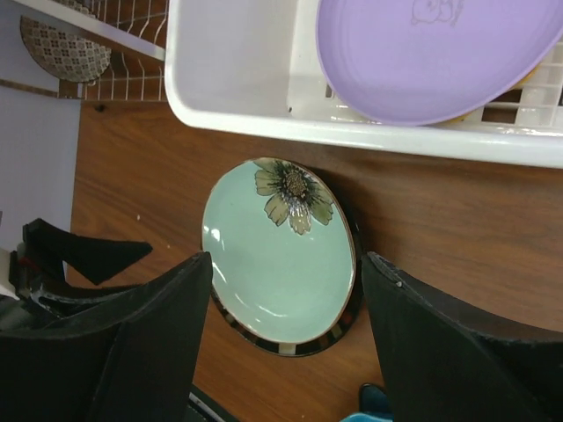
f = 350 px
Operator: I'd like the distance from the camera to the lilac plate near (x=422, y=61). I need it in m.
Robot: 0.278 m
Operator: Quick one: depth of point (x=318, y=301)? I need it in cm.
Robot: 34.6 cm
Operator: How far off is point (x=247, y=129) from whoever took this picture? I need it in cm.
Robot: 23.2 cm
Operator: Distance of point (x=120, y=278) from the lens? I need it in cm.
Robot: 62.5 cm
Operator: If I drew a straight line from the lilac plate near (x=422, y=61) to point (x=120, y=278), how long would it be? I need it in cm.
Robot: 59.1 cm
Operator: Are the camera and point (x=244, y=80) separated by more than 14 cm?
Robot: yes
